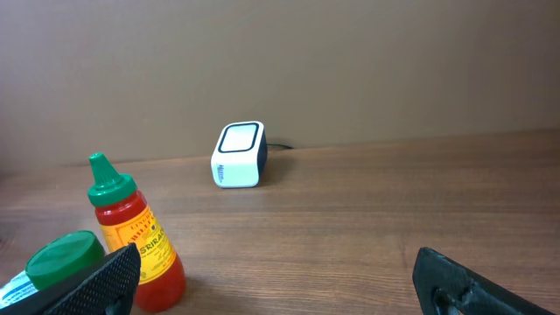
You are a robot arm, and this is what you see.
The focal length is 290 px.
the bottle located at column 127, row 220 distance from fingertips ... 22 centimeters.
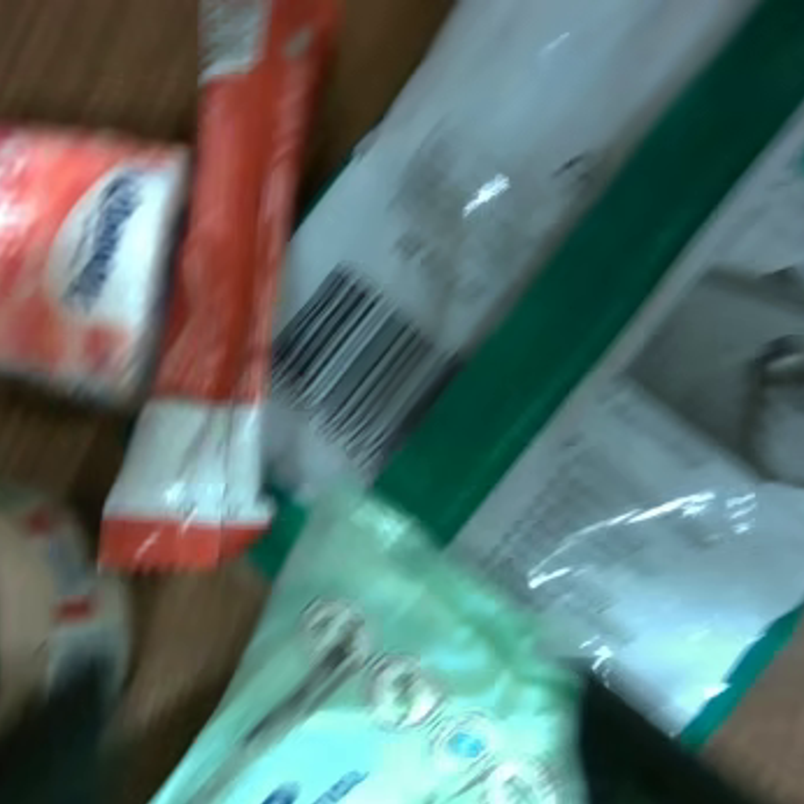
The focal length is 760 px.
the red-orange packet located at column 189, row 510 distance from fingertips ... 7 centimeters.
